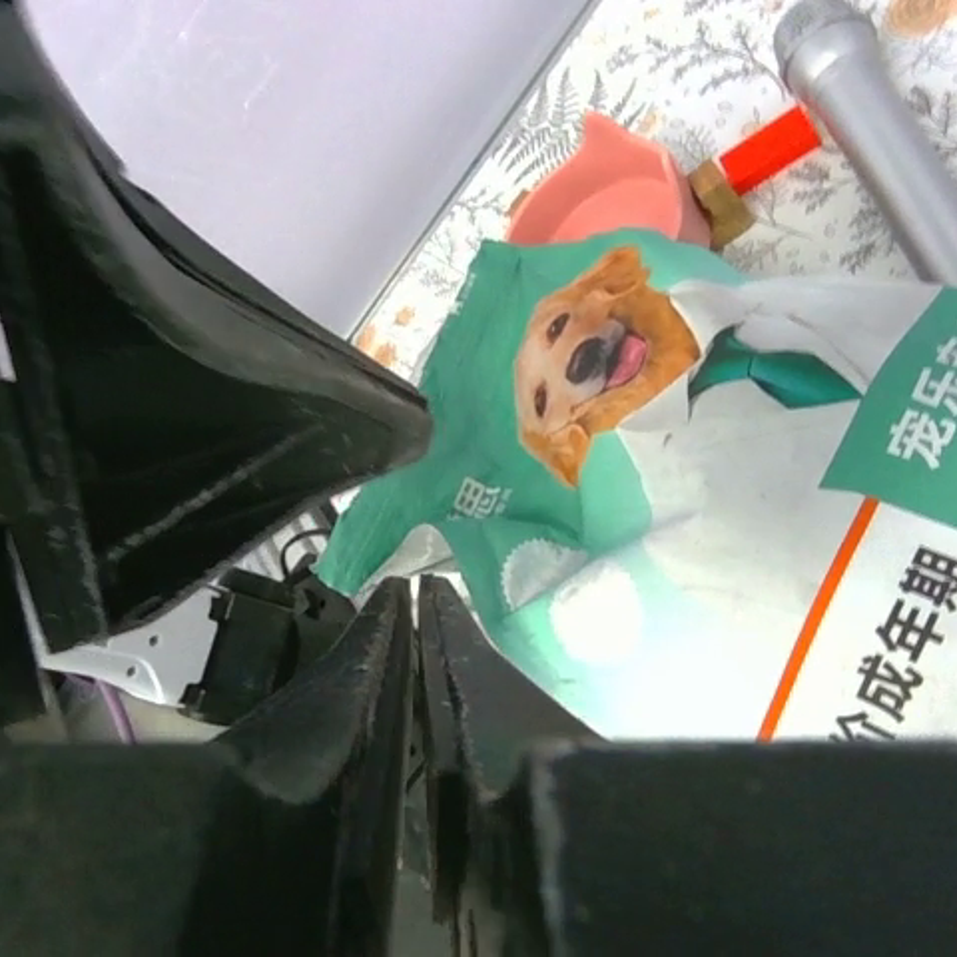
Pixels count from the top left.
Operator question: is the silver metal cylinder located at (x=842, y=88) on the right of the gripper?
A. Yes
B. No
A. Yes
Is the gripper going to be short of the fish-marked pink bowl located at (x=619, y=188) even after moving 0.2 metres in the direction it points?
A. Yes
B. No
A. Yes
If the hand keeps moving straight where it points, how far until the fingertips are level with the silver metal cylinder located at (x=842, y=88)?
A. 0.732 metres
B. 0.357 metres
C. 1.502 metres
B. 0.357 metres
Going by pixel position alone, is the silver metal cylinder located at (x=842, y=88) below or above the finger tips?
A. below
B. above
B. above
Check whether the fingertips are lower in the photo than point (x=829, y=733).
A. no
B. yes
A. no
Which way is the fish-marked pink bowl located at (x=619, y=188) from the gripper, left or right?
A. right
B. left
A. right
